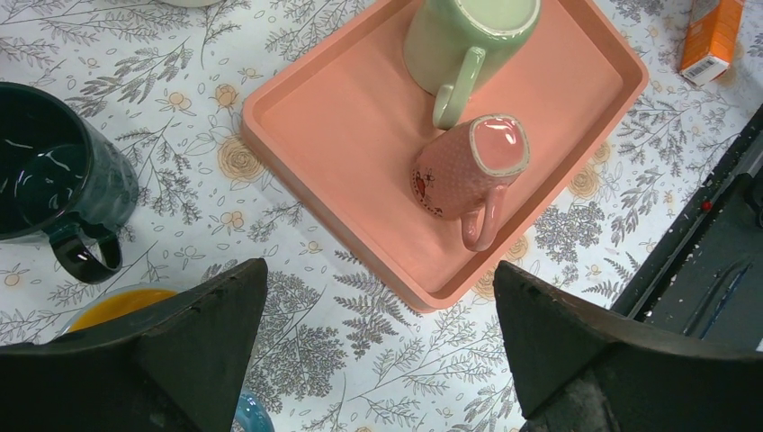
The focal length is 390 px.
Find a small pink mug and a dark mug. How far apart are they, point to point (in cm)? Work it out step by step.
Small pink mug: pixel (470, 164), depth ≈ 25.2 cm
Dark mug: pixel (67, 175), depth ≈ 27.7 cm
Difference across the image ≈ 28.5 cm
Depth difference = 27.7 − 25.2 = 2.5 cm
Distance = √(difference across the image² + depth difference²) = √(28.5² + 2.5²) = 28.6 cm
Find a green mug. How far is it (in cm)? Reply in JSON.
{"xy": [467, 33], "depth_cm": 27.3}
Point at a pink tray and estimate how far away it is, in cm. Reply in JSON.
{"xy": [337, 128], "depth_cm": 32.5}
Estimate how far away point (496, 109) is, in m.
0.36
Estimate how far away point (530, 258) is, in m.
0.36
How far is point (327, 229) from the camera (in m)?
0.33
